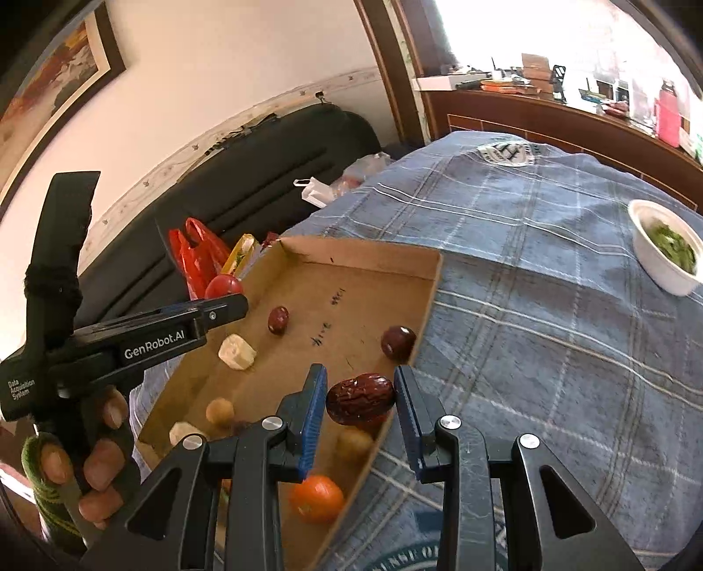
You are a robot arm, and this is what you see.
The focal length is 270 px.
depth reading for point (246, 161): 938 mm
lens-to-point (580, 347) distance: 169 mm
distant one of point (296, 505), point (238, 161): point (238, 161)
point (580, 347)–point (246, 161) distance: 1181 mm
dist point (512, 266) to point (238, 161): 1091 mm
viewer distance to point (512, 266): 242 mm
depth to point (135, 368): 81 mm
